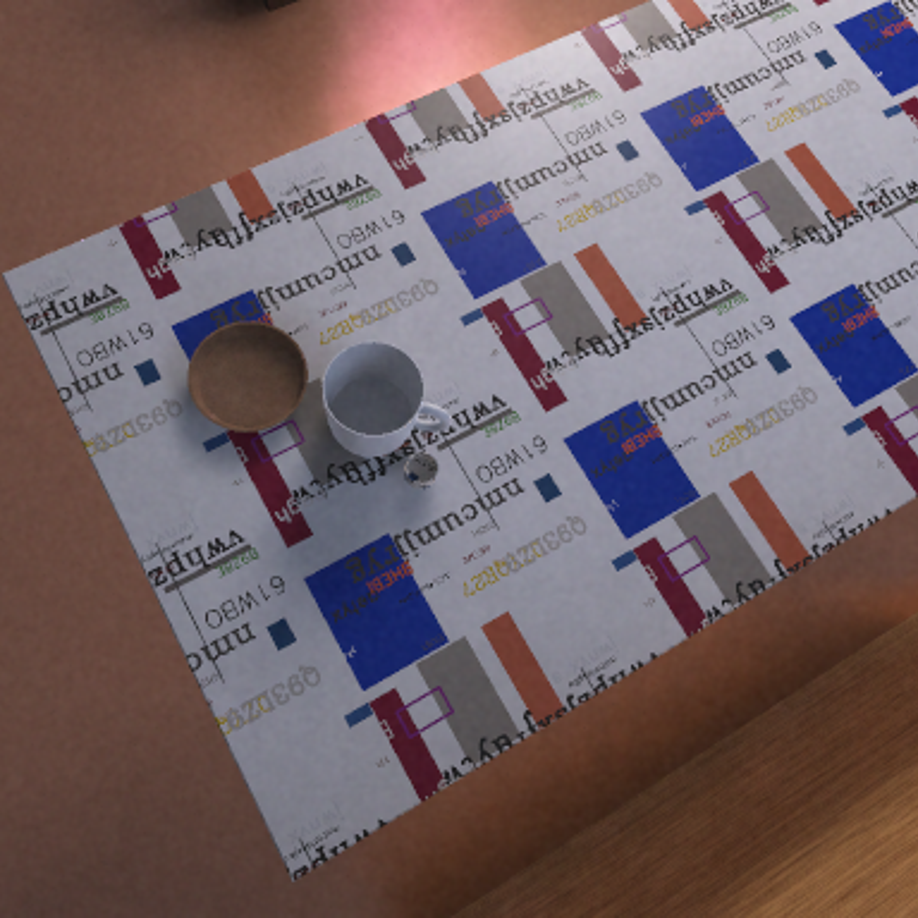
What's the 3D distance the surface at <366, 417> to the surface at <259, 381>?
10.7 cm

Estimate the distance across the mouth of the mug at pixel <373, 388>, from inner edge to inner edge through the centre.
8.5 cm

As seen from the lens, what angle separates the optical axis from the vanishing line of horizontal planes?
72 deg

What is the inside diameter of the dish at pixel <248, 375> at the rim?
10.6 cm

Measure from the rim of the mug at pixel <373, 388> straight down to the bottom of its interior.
7.0 cm

